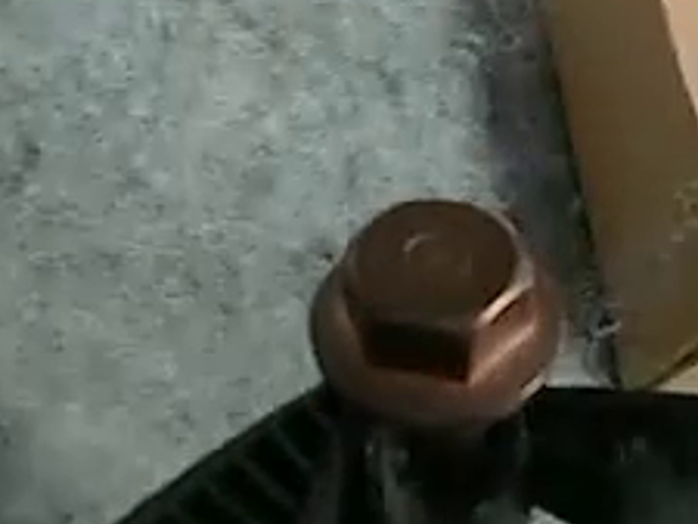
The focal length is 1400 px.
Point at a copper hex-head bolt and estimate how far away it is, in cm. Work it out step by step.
Position in the image: (432, 311)
Endpoints: (345, 255), (539, 384)
Size in the image = √((539 - 345)² + (384 - 255)²) = 233 px
Physical size ≈ 1.8 cm
Depth = focal length × physical size / size in the image = 1400 × 1.8 / 233 = 10.8 cm
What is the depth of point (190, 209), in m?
0.249
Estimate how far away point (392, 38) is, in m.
0.314
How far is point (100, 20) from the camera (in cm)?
26.3
